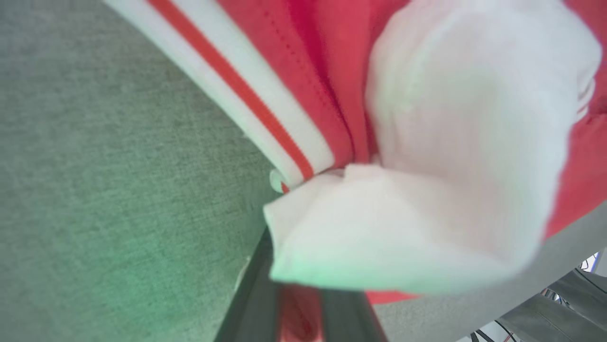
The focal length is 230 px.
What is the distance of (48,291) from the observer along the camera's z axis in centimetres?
7.5

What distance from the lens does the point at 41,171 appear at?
6.2 cm
